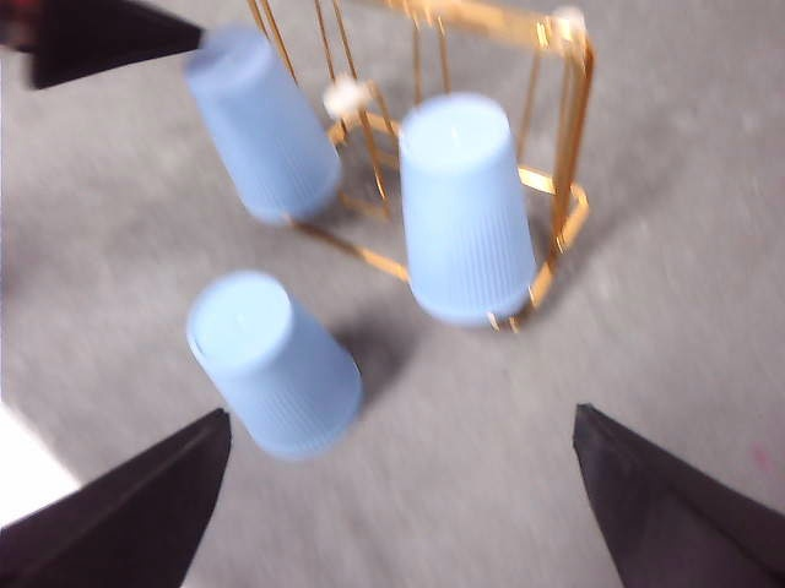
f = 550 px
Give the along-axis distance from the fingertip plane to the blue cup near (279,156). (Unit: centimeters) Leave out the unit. 26.2
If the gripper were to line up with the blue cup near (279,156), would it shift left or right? left
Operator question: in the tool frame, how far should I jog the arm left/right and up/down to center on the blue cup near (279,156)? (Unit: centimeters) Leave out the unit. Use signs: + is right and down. (-8.0, -2.5)
